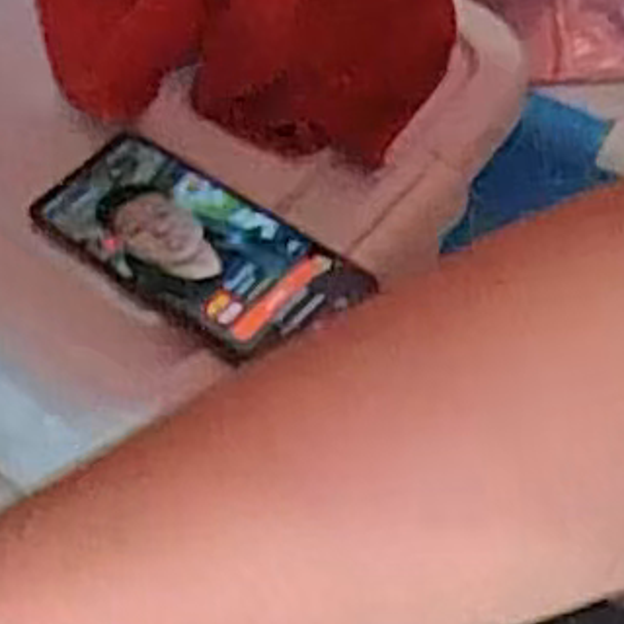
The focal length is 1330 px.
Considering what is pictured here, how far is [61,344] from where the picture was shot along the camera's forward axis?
2.011 feet

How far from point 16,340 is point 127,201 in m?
0.091

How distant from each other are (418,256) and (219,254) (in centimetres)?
11.1

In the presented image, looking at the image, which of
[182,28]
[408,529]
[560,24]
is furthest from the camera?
[560,24]

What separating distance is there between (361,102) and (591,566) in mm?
454

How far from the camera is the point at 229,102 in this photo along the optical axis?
28.04 inches

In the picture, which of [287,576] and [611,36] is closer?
[287,576]

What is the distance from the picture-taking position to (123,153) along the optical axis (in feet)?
2.234

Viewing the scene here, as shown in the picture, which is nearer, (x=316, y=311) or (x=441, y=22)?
(x=316, y=311)

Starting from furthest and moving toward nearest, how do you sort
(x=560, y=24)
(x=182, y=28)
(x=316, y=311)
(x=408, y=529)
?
(x=560, y=24) > (x=182, y=28) > (x=316, y=311) > (x=408, y=529)

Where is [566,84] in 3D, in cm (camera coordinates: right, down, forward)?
(15.6, -14.0, 82.6)

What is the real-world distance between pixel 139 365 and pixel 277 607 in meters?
0.325

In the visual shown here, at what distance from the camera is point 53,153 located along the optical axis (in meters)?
0.679

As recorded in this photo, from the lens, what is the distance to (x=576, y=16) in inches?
32.15

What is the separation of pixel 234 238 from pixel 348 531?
1.202 feet

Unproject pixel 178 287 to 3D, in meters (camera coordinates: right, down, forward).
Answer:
(-0.063, -0.012, 0.626)

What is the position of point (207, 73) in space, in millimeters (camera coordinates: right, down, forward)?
(-56, -128, 706)

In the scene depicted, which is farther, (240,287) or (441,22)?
(441,22)

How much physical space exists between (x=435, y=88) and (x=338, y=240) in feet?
0.353

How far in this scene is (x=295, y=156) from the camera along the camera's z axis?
69.0 cm

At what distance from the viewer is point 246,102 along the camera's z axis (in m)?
0.713

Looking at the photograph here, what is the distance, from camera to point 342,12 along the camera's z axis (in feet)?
2.346

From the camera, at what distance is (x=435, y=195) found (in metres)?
0.690
